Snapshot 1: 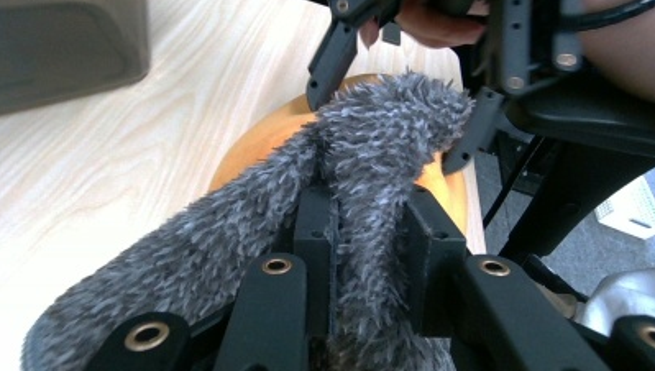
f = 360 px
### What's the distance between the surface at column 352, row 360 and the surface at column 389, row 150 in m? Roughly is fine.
0.05 m.

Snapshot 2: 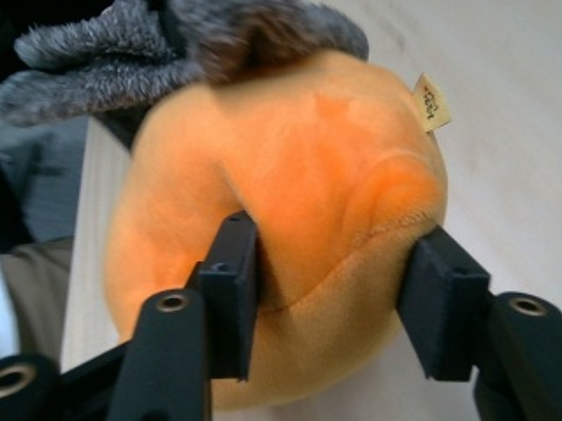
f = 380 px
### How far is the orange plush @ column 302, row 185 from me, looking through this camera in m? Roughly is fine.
0.09 m.

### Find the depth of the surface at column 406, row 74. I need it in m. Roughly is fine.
0.30 m.

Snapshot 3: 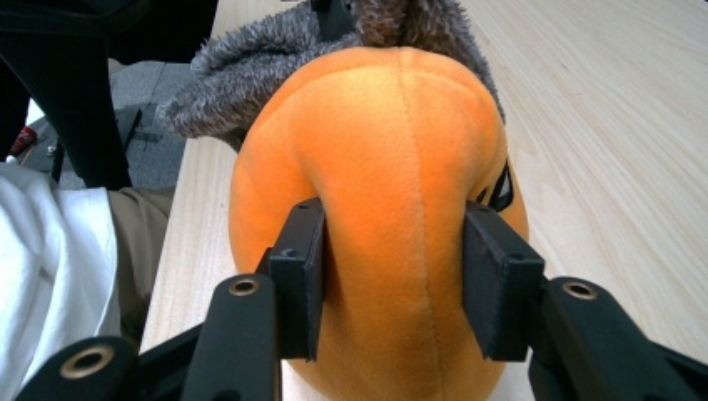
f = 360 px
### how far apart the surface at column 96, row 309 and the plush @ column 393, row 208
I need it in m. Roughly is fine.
0.28 m.

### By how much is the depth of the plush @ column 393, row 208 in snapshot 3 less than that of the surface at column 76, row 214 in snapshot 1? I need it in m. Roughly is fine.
0.11 m.

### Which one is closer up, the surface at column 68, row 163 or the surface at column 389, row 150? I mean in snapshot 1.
The surface at column 389, row 150.

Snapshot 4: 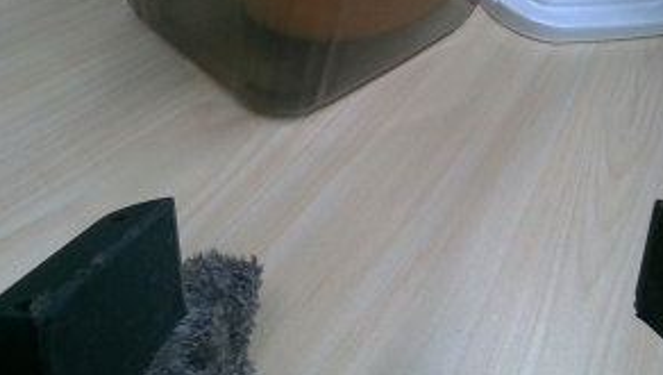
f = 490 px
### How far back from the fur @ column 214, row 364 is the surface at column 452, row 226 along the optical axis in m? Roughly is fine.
0.09 m.

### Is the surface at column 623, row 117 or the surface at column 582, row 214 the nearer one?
The surface at column 582, row 214.

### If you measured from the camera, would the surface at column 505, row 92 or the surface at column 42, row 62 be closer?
The surface at column 42, row 62.

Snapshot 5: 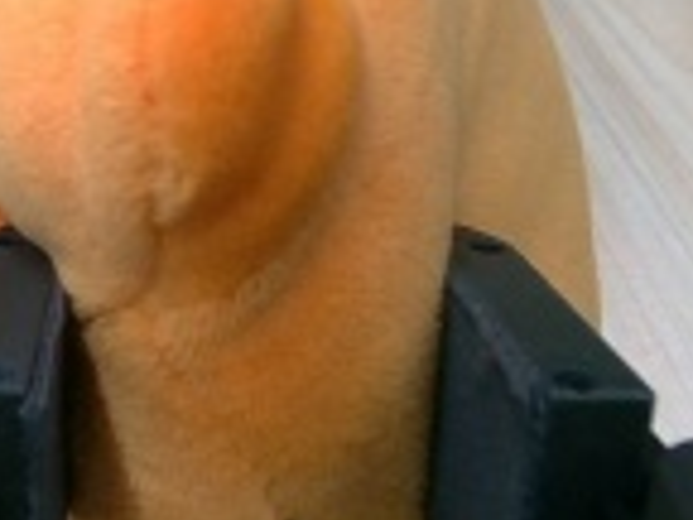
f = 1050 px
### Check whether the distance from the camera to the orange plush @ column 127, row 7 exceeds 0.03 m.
Yes.

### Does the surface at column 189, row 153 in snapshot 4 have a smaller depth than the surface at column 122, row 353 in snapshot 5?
No.

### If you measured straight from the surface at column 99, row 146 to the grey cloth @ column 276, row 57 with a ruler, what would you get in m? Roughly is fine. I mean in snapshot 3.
0.42 m.

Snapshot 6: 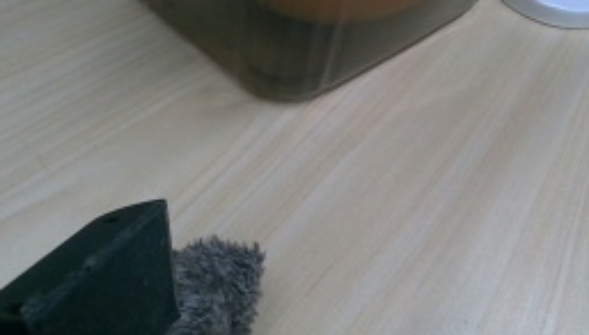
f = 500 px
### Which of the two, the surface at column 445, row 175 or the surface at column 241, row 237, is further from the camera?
The surface at column 445, row 175.

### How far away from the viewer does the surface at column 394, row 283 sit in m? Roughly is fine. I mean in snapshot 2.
0.09 m.

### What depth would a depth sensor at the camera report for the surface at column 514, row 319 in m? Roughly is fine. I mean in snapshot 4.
0.19 m.

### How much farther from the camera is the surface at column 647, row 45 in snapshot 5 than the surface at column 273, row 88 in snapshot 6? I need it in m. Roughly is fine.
0.04 m.

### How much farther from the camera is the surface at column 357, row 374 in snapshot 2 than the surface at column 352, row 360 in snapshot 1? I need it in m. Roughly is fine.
0.08 m.

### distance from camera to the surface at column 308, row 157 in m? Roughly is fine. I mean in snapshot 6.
0.22 m.

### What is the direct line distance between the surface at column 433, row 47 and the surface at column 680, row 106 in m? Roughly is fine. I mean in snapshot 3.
0.31 m.

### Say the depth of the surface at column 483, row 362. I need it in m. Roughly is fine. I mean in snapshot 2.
0.07 m.

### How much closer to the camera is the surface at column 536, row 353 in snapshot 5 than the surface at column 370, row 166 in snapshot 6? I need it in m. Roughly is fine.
0.14 m.

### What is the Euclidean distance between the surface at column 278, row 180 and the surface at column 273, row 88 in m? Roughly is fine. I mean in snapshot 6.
0.05 m.

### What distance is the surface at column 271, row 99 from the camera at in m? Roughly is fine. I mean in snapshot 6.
0.24 m.

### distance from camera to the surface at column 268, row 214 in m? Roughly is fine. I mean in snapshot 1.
0.10 m.

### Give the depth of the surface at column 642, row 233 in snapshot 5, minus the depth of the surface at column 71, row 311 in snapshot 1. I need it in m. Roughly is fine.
0.14 m.

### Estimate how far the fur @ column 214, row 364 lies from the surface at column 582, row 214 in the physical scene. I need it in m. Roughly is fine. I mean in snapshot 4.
0.19 m.

